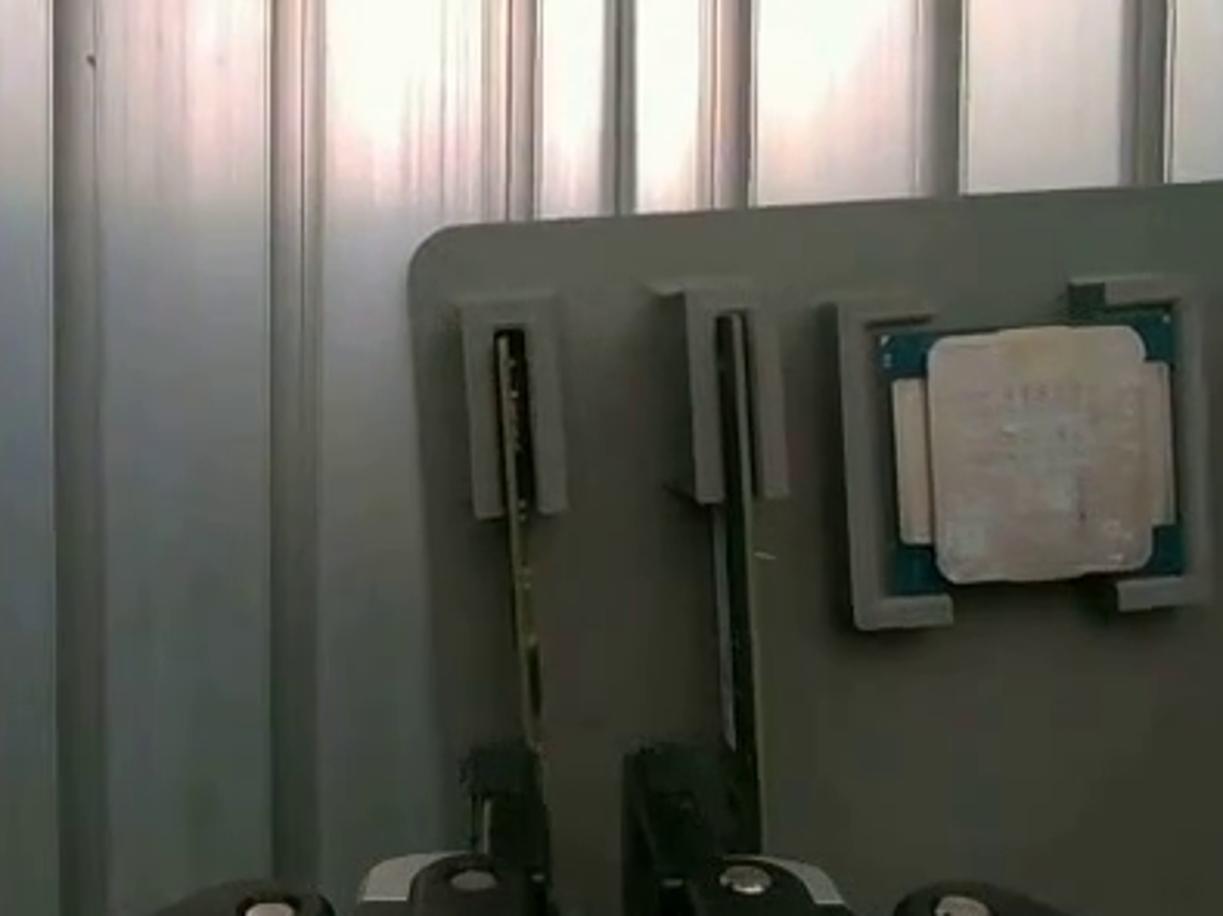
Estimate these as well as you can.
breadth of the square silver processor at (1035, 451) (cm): 4.8
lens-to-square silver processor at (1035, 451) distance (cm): 20.9
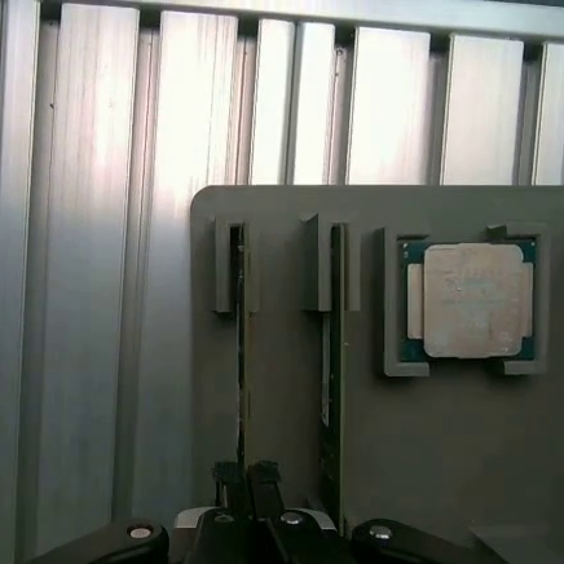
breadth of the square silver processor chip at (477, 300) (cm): 4.2
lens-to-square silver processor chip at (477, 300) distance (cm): 19.2
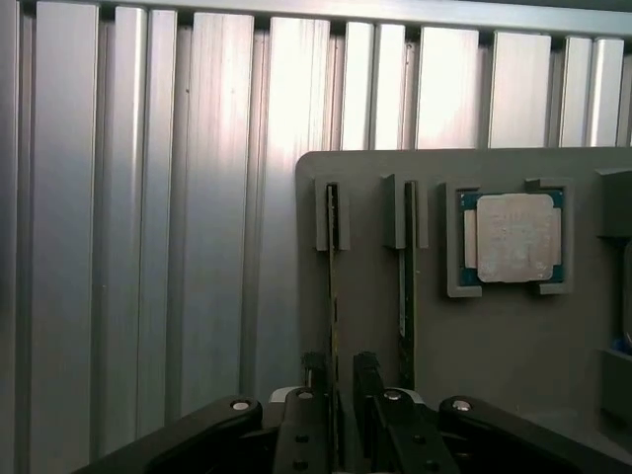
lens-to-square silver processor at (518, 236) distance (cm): 18.9
